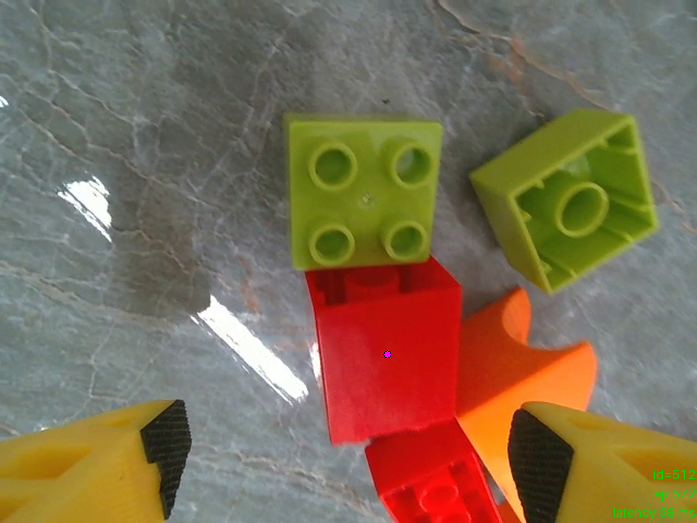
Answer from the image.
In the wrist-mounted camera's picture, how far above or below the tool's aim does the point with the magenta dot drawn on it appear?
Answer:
Up by 1.4 cm.
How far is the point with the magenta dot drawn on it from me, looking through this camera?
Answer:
~9.2 cm.
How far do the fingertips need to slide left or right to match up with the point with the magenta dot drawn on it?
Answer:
Right by 0.8 cm.
